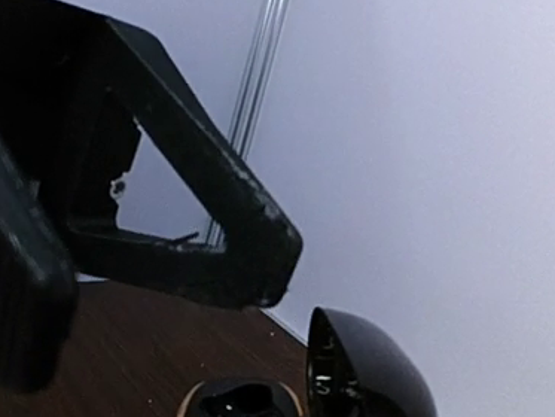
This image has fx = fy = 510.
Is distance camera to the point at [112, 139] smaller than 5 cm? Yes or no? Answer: No
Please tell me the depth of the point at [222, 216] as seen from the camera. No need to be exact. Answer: ~9 cm
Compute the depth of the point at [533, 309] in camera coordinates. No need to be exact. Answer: ~54 cm
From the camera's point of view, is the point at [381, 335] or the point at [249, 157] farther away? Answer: The point at [249, 157]
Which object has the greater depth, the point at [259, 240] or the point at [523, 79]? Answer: The point at [523, 79]
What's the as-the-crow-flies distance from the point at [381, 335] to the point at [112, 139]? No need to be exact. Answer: ~8 cm
